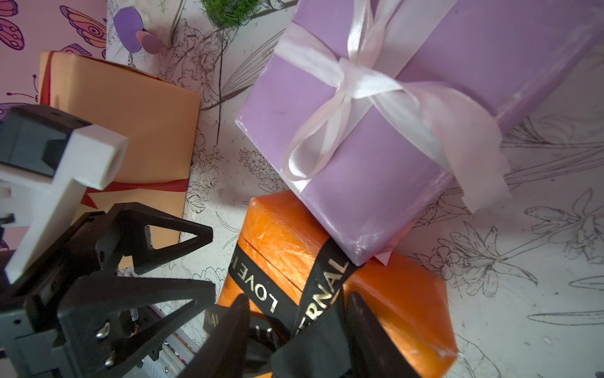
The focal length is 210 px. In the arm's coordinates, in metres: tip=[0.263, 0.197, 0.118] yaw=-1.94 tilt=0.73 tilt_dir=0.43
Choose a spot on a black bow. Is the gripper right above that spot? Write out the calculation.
Black bow: at (310, 351)
Where the gripper would land: (325, 282)
Offset right in the picture: about -0.001 m
Offset up in the picture: about -0.028 m
Picture right, in the arm's axes = (cos(yaw), sin(yaw)) = (cos(-1.94), sin(-1.94)) = (-0.361, -0.933)
Picture up, in the arm's axes = (-sin(yaw), cos(yaw)) = (0.933, -0.361)
Move = offset right * picture right + offset up * picture up = -0.001 * (-0.361, -0.933) + (-0.028) * (0.933, -0.361) = (-0.026, 0.011) m
Goal = tip + move = (0.263, 0.197) + (-0.026, 0.011) = (0.237, 0.208) m
Length of the move = sqrt((-0.026)^2 + 0.011^2) = 0.028 m
Lined up (within 0.02 m)? 0.028 >= 0.02, so no
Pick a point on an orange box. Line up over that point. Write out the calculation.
Orange box: at (402, 294)
Where the gripper would land: (325, 282)
Offset right in the picture: about 0.037 m
Offset up in the picture: about -0.003 m
Picture right, in the arm's axes = (cos(yaw), sin(yaw)) = (cos(-1.94), sin(-1.94)) = (-0.361, -0.933)
Picture up, in the arm's axes = (-sin(yaw), cos(yaw)) = (0.933, -0.361)
Move = offset right * picture right + offset up * picture up = 0.037 * (-0.361, -0.933) + (-0.003) * (0.933, -0.361) = (-0.016, -0.033) m
Goal = tip + move = (0.263, 0.197) + (-0.016, -0.033) = (0.247, 0.164) m
Length of the move = sqrt((-0.016)^2 + (-0.033)^2) = 0.037 m
Already lined up (within 0.02 m)? 0.037 >= 0.02, so no
